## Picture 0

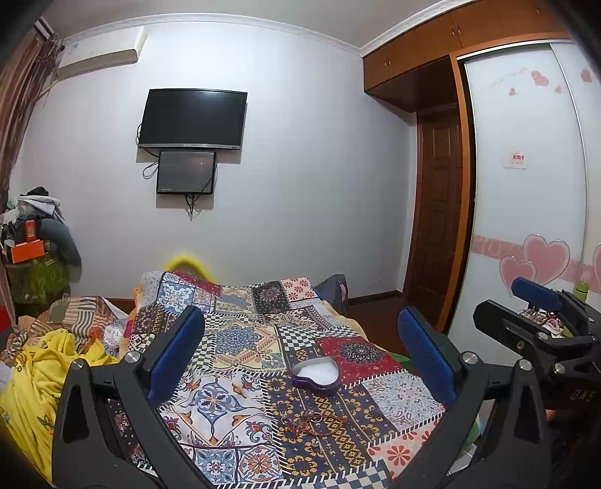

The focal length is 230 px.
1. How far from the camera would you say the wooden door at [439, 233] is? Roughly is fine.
6 ft
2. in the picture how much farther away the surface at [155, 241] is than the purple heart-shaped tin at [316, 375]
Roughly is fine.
3 ft
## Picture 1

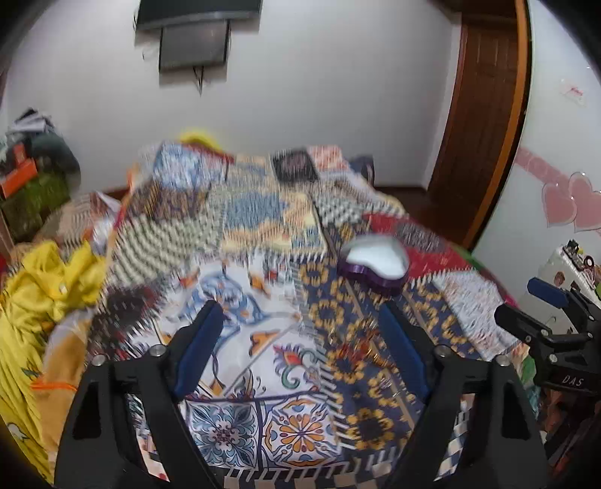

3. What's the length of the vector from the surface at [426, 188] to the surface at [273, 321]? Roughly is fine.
8 ft
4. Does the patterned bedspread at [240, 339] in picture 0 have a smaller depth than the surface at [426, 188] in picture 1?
yes
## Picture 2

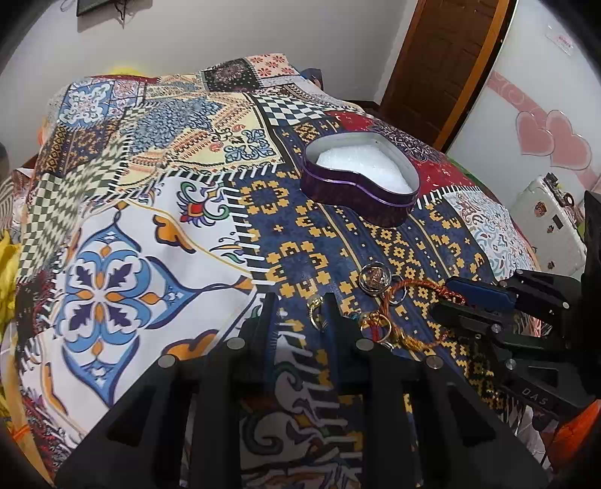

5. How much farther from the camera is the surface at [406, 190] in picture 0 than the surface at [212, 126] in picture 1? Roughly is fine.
3 ft
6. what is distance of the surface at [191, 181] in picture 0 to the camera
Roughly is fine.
4 ft
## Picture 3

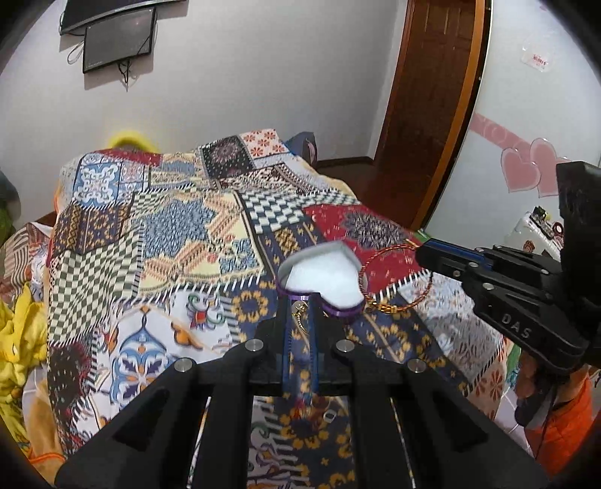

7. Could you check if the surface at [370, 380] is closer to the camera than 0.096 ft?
no
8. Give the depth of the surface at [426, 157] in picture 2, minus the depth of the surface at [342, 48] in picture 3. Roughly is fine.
-3 ft
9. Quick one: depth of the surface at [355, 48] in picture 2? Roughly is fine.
4 ft
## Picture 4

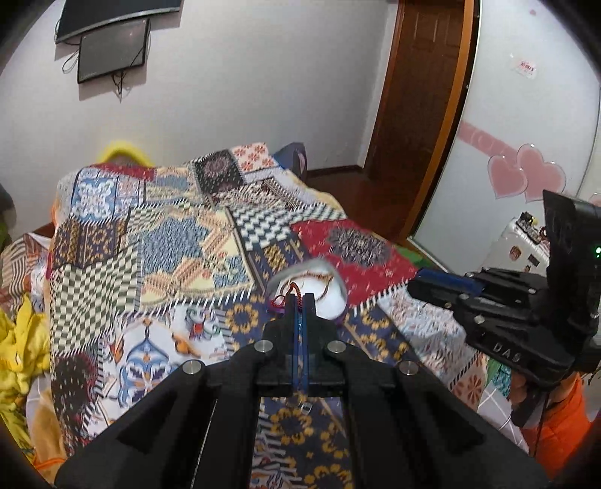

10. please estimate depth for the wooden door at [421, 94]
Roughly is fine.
5 ft
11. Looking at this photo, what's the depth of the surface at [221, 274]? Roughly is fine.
1 ft
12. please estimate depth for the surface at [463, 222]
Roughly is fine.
3 ft
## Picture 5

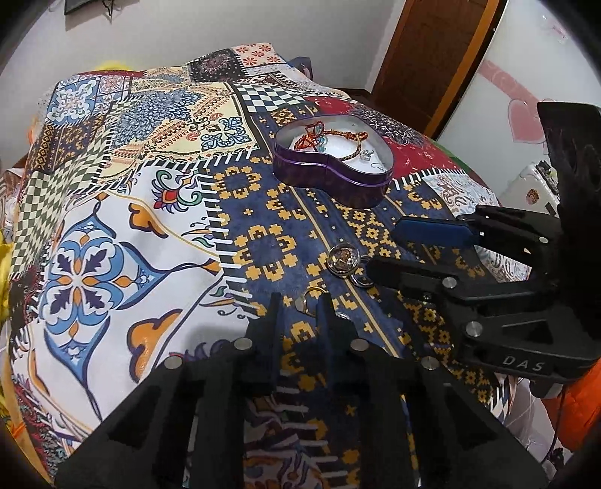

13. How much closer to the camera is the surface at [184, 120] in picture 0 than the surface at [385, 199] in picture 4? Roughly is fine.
2 ft
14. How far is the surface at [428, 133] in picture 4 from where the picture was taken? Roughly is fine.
5 ft
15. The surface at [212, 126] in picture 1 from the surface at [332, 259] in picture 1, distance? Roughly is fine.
4 ft
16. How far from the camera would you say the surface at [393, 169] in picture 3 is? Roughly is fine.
6 ft
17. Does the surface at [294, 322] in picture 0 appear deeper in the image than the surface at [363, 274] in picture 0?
no
